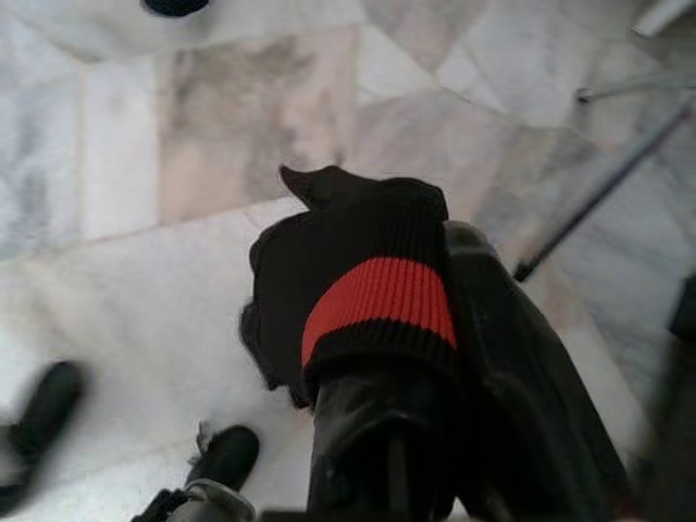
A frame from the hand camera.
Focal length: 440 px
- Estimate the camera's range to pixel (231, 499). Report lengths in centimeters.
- 35.9 centimeters
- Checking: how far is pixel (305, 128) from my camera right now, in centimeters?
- 75.6 centimeters
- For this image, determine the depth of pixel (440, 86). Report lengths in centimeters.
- 83.2 centimeters
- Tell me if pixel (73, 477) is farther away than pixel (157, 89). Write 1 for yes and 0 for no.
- 0
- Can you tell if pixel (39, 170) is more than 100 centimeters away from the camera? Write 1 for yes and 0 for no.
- 0
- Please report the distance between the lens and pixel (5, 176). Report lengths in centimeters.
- 66.3 centimeters
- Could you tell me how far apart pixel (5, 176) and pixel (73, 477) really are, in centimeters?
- 45.0 centimeters
